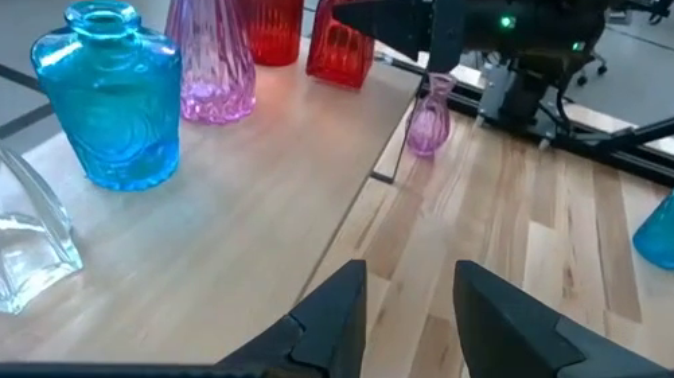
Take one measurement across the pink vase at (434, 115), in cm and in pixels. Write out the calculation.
Physical size ≈ 4.7 cm
Opposite edges: (415, 110), (449, 119)
Apparent size = sqrt((449 - 415)^2 + (119 - 110)^2) = 35 px
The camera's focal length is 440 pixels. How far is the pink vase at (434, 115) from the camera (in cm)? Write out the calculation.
Distance from the camera = focal length * physical size / apparent size = 440 * 4.7 / 35 = 59.1 cm
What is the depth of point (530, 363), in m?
0.066
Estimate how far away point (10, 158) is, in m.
0.188
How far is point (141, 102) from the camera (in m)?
0.227
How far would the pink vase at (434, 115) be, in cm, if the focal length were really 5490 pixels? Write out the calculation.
Distance from the camera = focal length * physical size / apparent size = 5490 * 4.7 / 35 = 737.2 cm
